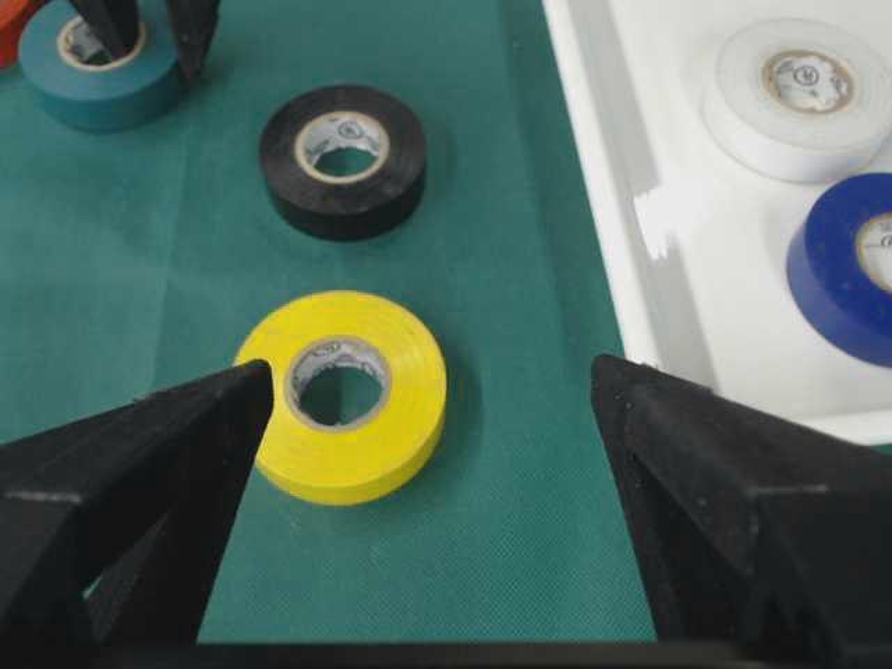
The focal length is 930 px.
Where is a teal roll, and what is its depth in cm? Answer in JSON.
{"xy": [105, 91], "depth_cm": 40.5}
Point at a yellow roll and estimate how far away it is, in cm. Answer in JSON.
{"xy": [378, 446], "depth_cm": 31.2}
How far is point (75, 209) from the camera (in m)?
0.403
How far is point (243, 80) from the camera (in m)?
0.430
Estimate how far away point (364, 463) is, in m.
0.310
